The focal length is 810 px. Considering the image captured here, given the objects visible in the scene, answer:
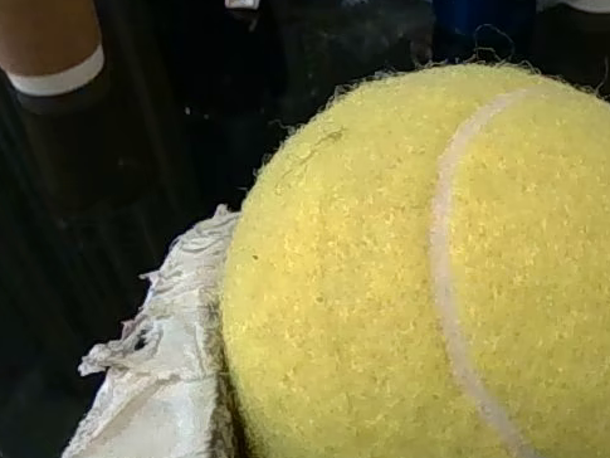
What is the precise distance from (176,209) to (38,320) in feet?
0.290

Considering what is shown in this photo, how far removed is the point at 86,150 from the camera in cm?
47.2

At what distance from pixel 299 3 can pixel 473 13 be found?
12.3 centimetres

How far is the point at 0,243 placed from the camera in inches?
16.83

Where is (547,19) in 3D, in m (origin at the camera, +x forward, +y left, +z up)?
(0.517, -0.156, 0.134)

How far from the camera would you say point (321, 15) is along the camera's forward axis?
21.34 inches

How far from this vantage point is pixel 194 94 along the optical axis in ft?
1.633

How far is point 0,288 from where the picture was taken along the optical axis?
1.327ft

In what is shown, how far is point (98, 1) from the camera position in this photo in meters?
0.581

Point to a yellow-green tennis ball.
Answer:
(479, 329)

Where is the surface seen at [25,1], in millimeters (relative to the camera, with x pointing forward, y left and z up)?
(463, 149, 121)

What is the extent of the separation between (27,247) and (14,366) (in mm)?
75

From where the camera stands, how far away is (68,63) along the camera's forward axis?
503 millimetres

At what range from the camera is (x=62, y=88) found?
0.511 meters
